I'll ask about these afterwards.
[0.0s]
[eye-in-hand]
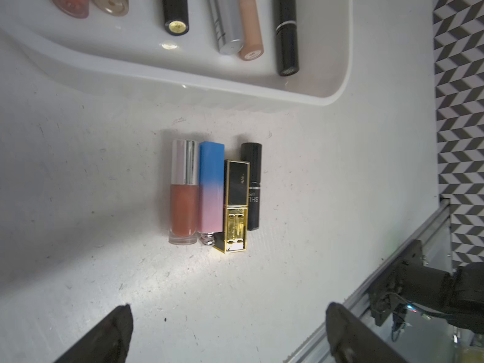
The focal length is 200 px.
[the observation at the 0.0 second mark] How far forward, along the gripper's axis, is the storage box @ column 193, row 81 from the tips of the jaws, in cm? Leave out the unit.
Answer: 7.0
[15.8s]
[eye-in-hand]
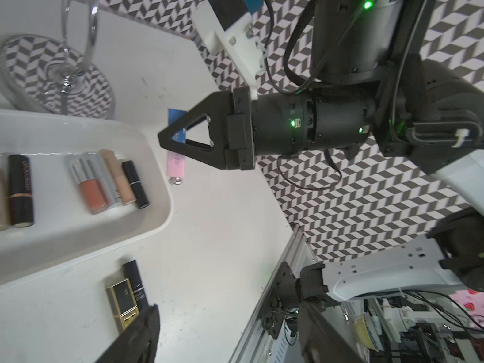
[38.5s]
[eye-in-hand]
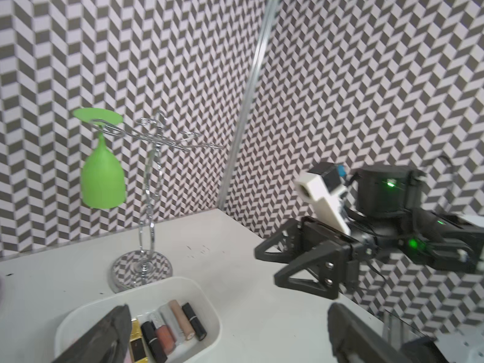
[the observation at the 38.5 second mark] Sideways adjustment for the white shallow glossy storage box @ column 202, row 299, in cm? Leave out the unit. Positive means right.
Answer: -3.5
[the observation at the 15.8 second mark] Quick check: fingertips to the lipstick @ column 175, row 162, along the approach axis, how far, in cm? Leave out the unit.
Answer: 19.0
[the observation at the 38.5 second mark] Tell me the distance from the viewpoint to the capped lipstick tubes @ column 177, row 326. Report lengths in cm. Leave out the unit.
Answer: 41.1
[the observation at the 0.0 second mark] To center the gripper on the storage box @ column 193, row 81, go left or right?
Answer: left
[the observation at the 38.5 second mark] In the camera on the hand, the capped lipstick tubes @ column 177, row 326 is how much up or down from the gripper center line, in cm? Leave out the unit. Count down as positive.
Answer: +32.0
